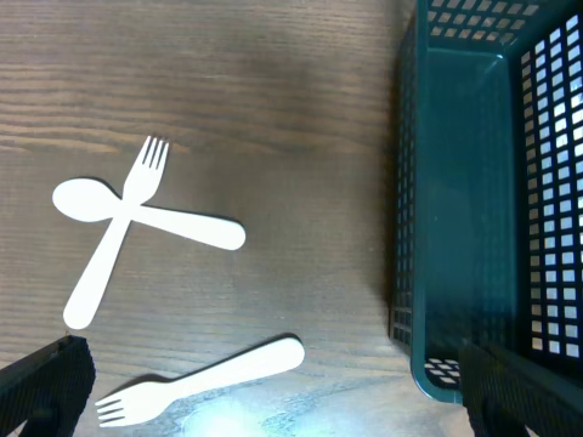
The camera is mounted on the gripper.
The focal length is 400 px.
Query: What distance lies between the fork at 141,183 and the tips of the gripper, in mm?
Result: around 260mm
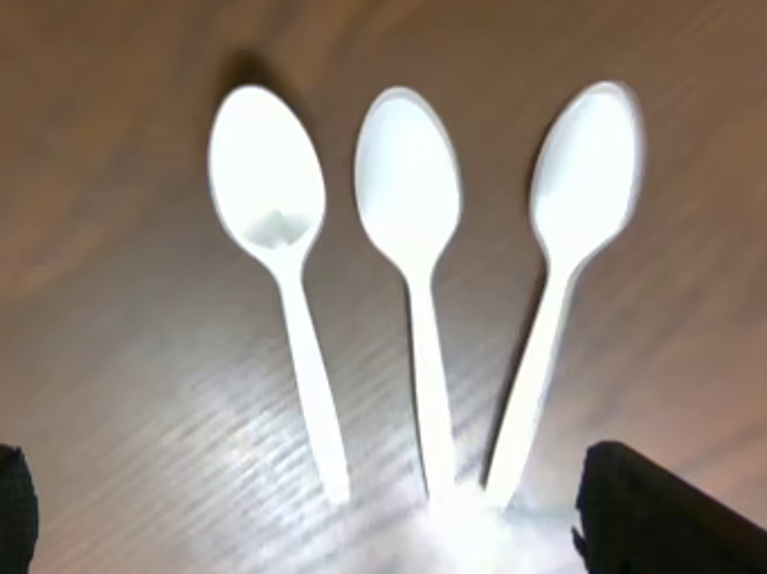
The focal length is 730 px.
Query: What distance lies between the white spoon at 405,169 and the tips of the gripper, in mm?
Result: around 181mm
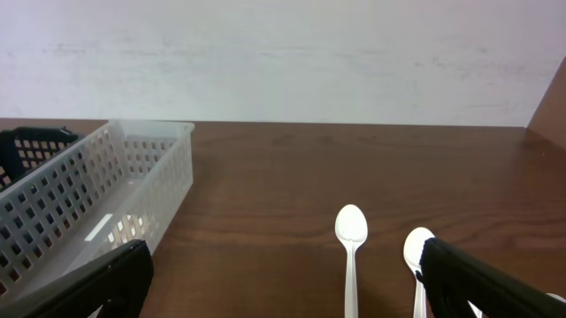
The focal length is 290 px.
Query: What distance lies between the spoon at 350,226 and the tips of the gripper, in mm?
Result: around 268mm
